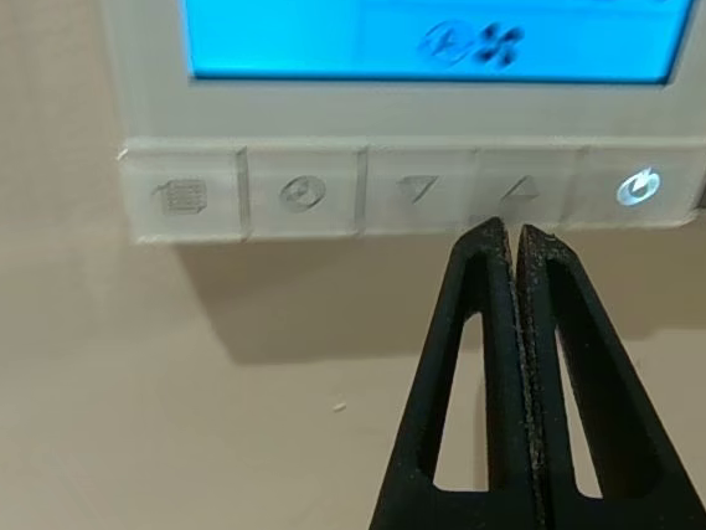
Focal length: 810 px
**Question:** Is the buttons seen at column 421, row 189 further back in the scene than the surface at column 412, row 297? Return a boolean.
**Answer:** False

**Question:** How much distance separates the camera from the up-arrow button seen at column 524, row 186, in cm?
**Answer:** It's about 11.6 centimetres away.

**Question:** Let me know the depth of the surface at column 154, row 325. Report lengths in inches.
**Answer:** 5.9 inches, roughly.

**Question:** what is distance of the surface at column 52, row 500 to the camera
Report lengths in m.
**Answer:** I'd estimate 0.178 metres.

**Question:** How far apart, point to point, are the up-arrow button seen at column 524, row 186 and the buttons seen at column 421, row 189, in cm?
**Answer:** They're about 1.5 centimetres apart.

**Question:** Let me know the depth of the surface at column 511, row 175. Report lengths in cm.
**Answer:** That's 11.5 centimetres.

